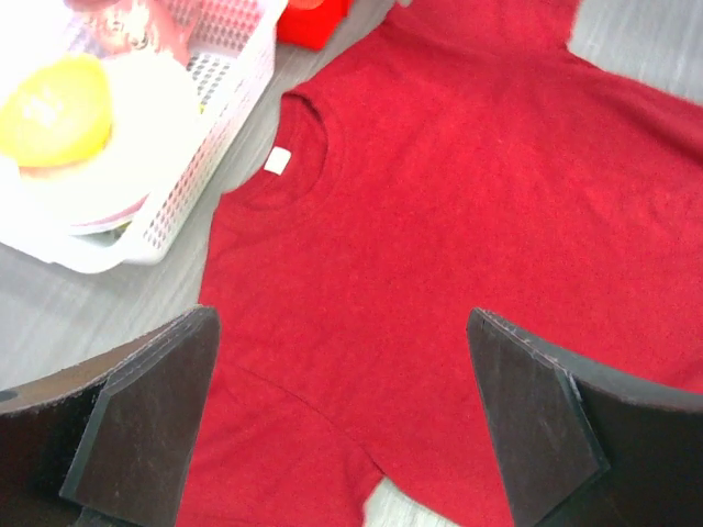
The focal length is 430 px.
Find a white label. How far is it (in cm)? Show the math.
Location: (279, 156)
Edge pixels: (272, 172), (284, 148)
Size in pixels = sqrt((284 - 272)^2 + (172 - 148)^2) = 27 px
Physical size ≈ 3.0 cm
Depth = focal length * physical size / size in pixels = 430 * 3.0 / 27 = 47.8 cm
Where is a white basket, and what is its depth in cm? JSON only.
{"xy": [233, 44], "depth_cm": 50.7}
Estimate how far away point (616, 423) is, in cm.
6.9
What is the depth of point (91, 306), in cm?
44.6
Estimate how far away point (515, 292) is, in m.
0.404
